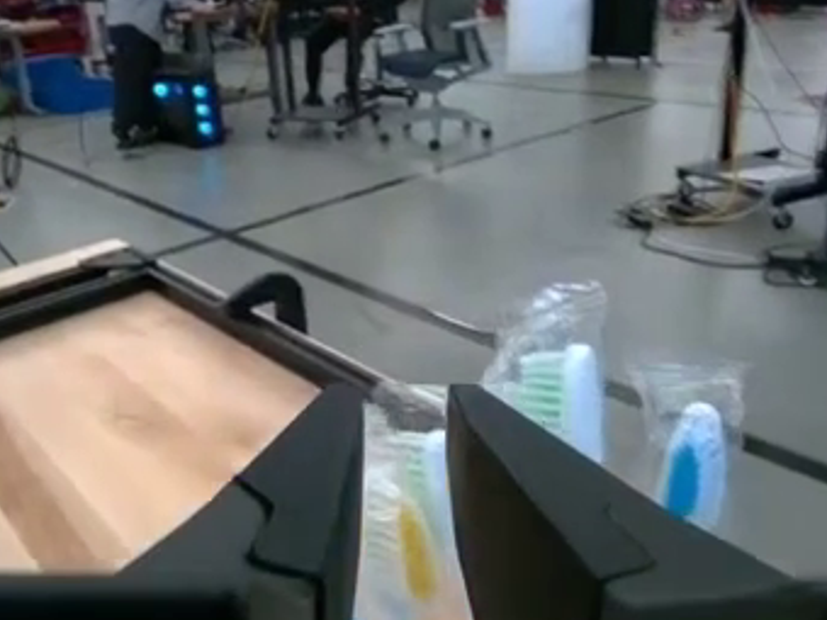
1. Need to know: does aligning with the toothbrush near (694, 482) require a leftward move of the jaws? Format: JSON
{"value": false}
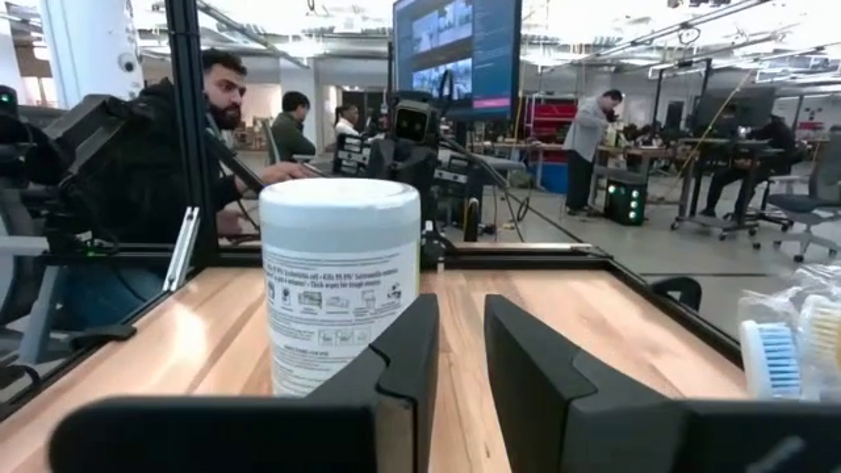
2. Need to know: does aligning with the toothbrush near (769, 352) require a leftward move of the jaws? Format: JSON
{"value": false}
